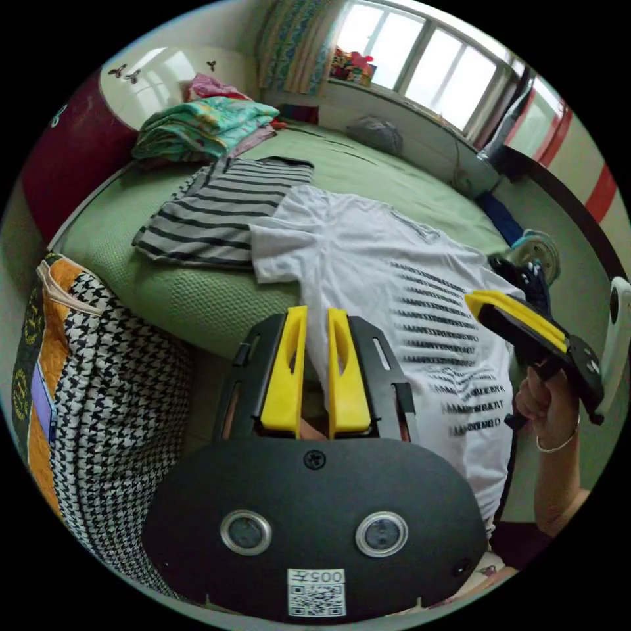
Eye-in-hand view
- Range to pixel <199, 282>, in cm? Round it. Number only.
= 26
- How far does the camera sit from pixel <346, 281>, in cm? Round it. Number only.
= 31
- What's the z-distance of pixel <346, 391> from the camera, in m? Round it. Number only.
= 0.07
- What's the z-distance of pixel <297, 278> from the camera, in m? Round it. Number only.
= 0.30
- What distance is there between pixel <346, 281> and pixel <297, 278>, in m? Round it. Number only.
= 0.08
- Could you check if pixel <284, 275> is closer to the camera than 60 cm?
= yes
